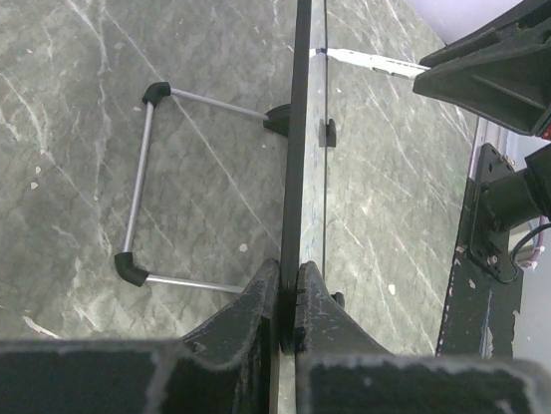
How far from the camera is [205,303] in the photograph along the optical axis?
1.005ft

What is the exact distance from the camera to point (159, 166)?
0.324 m

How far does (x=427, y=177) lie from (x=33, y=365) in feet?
1.657

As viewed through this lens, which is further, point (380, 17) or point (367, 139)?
point (380, 17)

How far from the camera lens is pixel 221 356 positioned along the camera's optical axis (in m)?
0.071

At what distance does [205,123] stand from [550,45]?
0.247 meters

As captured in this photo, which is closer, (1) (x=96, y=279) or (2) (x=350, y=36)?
(1) (x=96, y=279)

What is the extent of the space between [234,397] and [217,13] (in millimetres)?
414

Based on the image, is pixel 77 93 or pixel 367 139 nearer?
pixel 77 93

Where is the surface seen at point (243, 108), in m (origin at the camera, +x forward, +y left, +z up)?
(0.382, 0.027, 0.086)

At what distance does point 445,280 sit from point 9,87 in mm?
420

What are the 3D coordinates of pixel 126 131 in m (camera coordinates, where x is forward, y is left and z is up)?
(0.320, 0.106, 0.054)

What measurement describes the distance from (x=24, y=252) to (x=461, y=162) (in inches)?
19.44

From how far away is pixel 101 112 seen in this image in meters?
0.315

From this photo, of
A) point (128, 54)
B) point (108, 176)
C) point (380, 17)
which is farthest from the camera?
point (380, 17)

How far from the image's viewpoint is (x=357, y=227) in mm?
408

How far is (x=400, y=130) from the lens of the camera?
499 millimetres

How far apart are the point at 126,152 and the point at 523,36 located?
262 mm

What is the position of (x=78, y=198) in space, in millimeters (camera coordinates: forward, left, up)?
(286, 126, 6)

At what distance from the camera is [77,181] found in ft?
0.952

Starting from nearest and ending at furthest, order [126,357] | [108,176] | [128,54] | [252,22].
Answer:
[126,357], [108,176], [128,54], [252,22]

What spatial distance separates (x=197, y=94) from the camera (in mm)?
364

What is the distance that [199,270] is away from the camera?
31.2cm
